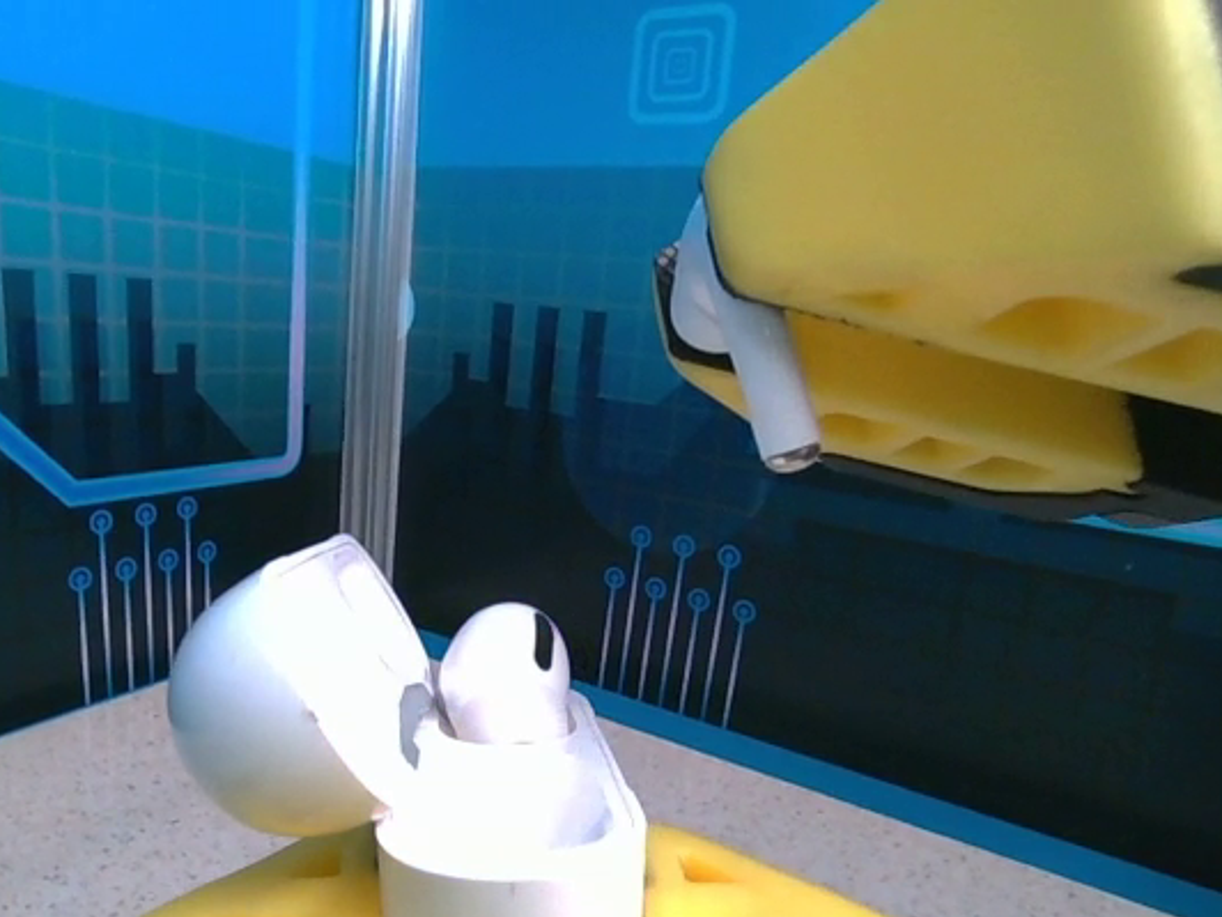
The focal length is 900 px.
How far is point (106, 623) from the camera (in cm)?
66.1
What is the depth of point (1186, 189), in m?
0.06
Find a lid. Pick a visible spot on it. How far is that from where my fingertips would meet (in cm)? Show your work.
Where the fingertips would meet: at (515, 879), depth ≈ 9.3 cm
Lid: at (302, 676), depth ≈ 6.9 cm
Ahead = object depth − fingertip depth = 6.9 − 9.3 = -2.4 cm
Right of the fingertips ≈ -1.7 cm
Down from the fingertips ≈ -2.4 cm
Straight-line distance = √(ahead² + right² + down²) = √((-2.4)² + (-1.7)² + (-2.4)²) = 3.8 cm
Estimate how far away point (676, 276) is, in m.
0.10
